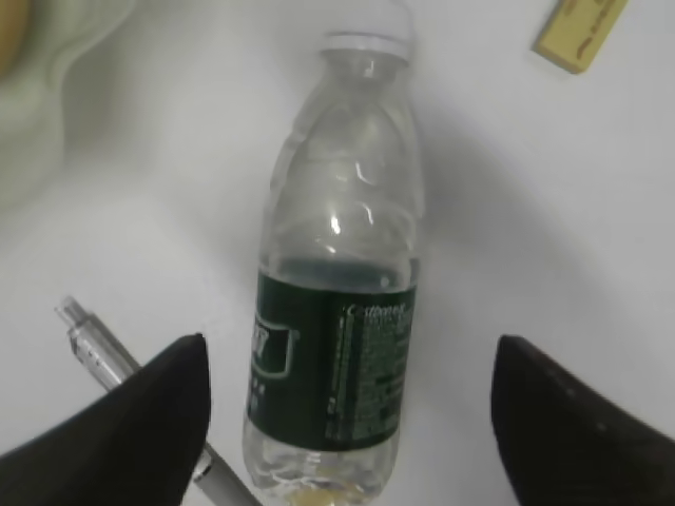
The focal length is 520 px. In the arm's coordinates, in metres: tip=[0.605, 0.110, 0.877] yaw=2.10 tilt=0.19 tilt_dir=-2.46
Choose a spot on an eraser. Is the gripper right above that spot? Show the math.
Eraser: at (580, 32)
Spot straight below the gripper: (349, 307)
Offset right in the picture ≈ 0.085 m
Offset up in the picture ≈ 0.094 m
Picture right, in the arm's axes = (cos(yaw), sin(yaw)) = (cos(2.10), sin(2.10)) = (-0.505, 0.863)
Picture up, in the arm's axes = (-sin(yaw), cos(yaw)) = (-0.863, -0.505)
Move = offset right × picture right + offset up × picture up = 0.085 × (-0.505, 0.863) + 0.094 × (-0.863, -0.505) = (-0.124, 0.026) m
Goal = tip + move = (0.605, 0.110) + (-0.124, 0.026) = (0.481, 0.136) m
Length of the move = √((-0.124)² + 0.026²) = 0.127 m
Lined up (within 0.02 m)? 0.127 ≥ 0.02, so no
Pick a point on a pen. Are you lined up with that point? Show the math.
Pen: at (100, 354)
Spot straight below the gripper: (349, 307)
Offset right in the picture ≈ -0.105 m
Offset up in the picture ≈ -0.036 m
Picture right, in the arm's axes = (cos(yaw), sin(yaw)) = (cos(2.10), sin(2.10)) = (-0.505, 0.863)
Picture up, in the arm's axes = (-sin(yaw), cos(yaw)) = (-0.863, -0.505)
Move = offset right × picture right + offset up × picture up = -0.105 × (-0.505, 0.863) + (-0.036) × (-0.863, -0.505) = (0.084, -0.072) m
Goal = tip + move = (0.605, 0.110) + (0.084, -0.072) = (0.689, 0.038) m
Length of the move = √(0.084² + (-0.072)²) = 0.111 m
Lined up (within 0.02 m)? 0.111 ≥ 0.02, so no
